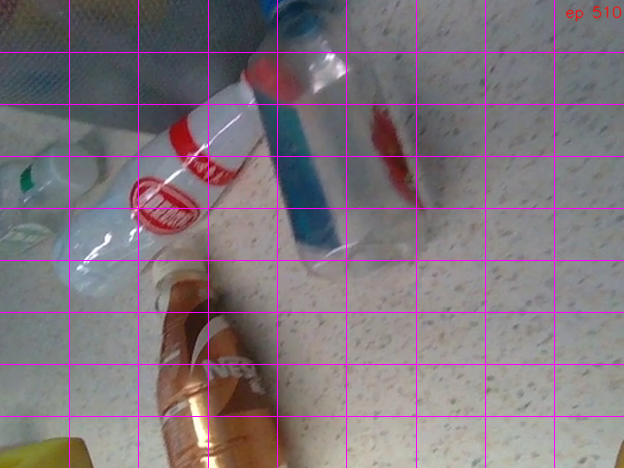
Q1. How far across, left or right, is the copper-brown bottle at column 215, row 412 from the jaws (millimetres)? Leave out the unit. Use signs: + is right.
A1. -67

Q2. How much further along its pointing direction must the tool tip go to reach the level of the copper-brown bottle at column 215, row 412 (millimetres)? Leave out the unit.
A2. 137

